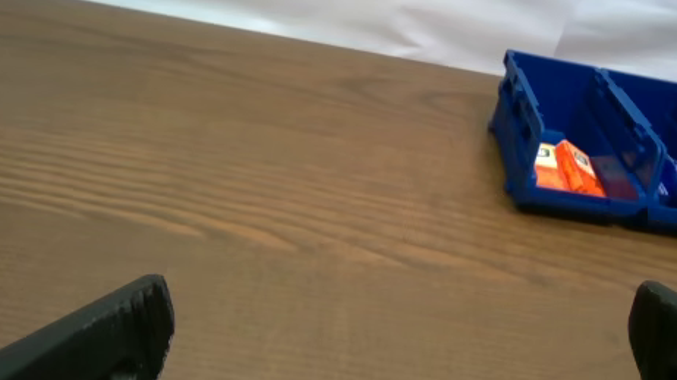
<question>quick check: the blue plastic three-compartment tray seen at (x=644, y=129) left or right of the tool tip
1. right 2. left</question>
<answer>1. right</answer>
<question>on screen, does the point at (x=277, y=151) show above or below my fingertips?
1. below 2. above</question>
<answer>2. above</answer>
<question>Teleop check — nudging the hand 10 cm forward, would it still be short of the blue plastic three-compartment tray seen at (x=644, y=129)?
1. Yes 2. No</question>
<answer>1. Yes</answer>
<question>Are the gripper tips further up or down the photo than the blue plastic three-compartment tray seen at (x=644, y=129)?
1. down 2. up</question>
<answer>1. down</answer>
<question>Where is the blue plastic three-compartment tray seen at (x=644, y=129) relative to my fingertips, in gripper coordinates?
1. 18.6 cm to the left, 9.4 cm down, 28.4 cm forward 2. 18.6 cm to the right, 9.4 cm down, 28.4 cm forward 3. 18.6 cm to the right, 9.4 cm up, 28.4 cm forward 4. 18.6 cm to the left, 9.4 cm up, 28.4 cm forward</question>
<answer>2. 18.6 cm to the right, 9.4 cm down, 28.4 cm forward</answer>
